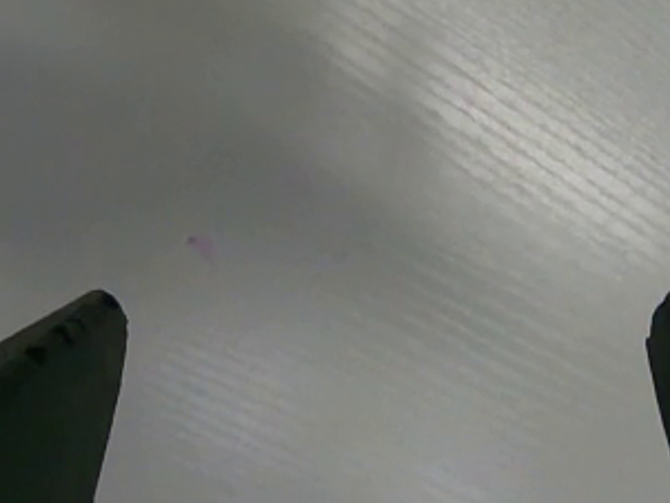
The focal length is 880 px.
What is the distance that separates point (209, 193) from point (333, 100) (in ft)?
0.147

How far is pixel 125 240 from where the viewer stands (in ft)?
0.849

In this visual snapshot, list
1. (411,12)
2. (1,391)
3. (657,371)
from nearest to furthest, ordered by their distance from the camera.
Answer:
(1,391) → (657,371) → (411,12)

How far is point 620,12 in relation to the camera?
249 millimetres

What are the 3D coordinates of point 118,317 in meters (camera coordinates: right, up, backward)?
(-0.037, -0.011, -0.152)

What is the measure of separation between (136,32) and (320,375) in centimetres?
11.6

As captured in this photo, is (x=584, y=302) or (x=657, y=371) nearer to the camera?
(x=657, y=371)

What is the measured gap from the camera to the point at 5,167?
251 millimetres

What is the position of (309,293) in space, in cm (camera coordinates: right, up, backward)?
(-0.8, -1.2, -26.7)

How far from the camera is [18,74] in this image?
0.800 ft

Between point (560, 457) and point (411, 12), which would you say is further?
point (560, 457)

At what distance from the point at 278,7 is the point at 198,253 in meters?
0.075

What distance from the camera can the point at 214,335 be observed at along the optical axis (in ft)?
0.882

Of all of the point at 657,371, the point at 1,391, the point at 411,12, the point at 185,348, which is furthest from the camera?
the point at 185,348

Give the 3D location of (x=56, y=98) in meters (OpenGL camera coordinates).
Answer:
(-0.078, 0.043, -0.246)

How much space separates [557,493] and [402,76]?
147 mm

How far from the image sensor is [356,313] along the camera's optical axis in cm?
27.0

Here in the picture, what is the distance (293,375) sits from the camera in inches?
10.78

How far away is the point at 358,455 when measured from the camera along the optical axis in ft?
0.928

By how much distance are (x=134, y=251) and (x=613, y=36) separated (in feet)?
0.507

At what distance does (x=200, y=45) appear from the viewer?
245 mm

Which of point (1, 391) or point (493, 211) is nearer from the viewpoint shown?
point (1, 391)

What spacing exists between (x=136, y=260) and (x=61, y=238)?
0.072 feet
